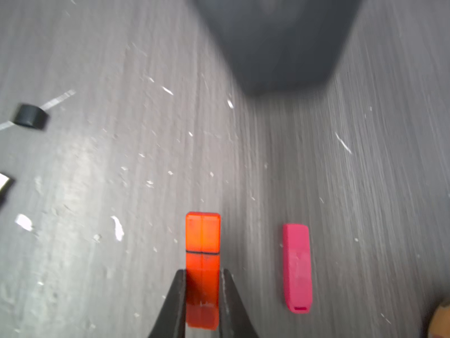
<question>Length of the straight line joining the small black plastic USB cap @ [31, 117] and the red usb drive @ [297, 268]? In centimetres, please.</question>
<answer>~22.3 centimetres</answer>
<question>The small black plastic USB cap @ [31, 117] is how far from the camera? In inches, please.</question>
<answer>~5.5 inches</answer>
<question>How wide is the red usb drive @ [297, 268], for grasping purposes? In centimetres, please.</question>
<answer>~2.0 centimetres</answer>
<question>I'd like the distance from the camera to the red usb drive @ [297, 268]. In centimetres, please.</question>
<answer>~14.1 centimetres</answer>
